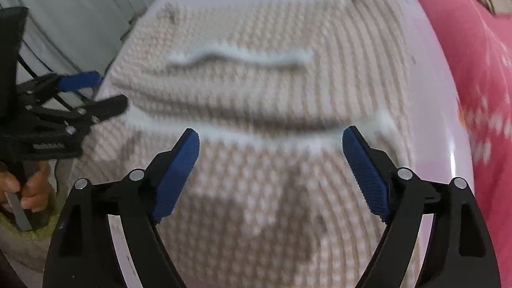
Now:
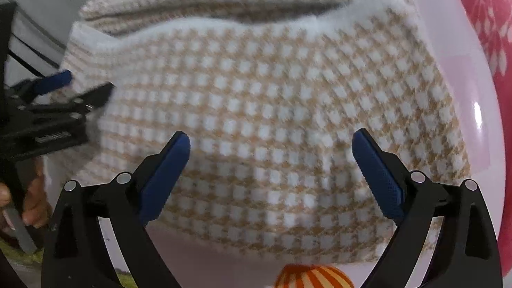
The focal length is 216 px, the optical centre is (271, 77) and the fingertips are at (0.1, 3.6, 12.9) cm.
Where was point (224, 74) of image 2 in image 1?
[245, 180]
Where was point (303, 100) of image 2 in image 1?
[301, 202]
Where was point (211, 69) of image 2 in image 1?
[235, 176]
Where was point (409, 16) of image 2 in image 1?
[395, 140]
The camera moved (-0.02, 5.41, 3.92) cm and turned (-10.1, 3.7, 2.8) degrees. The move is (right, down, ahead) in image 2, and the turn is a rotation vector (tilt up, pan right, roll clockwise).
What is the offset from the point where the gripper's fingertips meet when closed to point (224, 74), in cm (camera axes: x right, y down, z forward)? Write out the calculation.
In image 1: (245, 180)
Lens distortion: too large to triangulate
Estimated depth: about 13.0 cm
Right of the camera = (x - centre x) * depth / focal length = (224 - 271) * 13.0 / 216 = -2.8 cm
Down from the camera = (y - centre y) * depth / focal length = (74 - 77) * 13.0 / 216 = -0.2 cm
From the fingertips = (right, down, depth) - fingertips = (-2.8, -0.2, 13.0) - (0.1, 3.6, 12.9) = (-2.9, -3.8, 0.1) cm
Between the fingers? no
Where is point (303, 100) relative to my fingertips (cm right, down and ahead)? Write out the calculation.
In image 1: (301, 202)
Lens distortion: too large to triangulate
Estimated depth: about 12.0 cm
Right of the camera = (x - centre x) * depth / focal length = (303 - 271) * 12.0 / 216 = 1.8 cm
Down from the camera = (y - centre y) * depth / focal length = (100 - 77) * 12.0 / 216 = 1.3 cm
From the fingertips = (right, down, depth) - fingertips = (1.8, 1.3, 12.0) - (0.1, 3.6, 12.9) = (1.7, -2.3, -0.9) cm
Between the fingers? no
